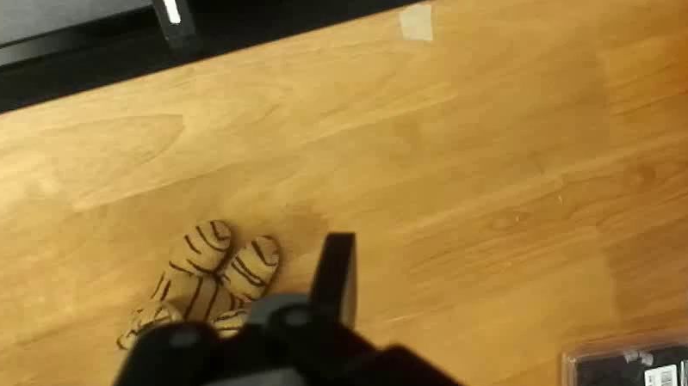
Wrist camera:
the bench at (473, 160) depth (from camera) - 47 cm
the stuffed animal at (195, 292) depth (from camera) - 41 cm
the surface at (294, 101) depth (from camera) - 44 cm
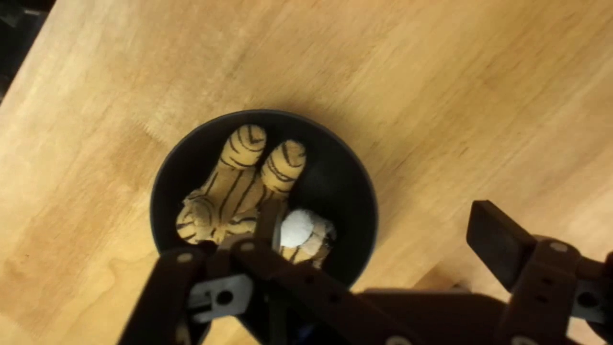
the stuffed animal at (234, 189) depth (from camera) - 27 cm
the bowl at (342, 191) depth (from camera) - 29 cm
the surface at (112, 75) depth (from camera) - 30 cm
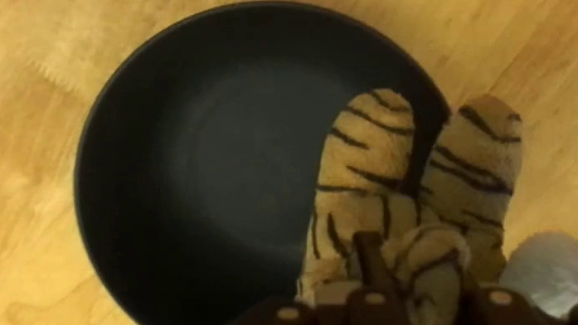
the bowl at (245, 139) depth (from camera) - 32 cm
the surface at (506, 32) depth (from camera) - 31 cm
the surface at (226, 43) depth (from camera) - 27 cm
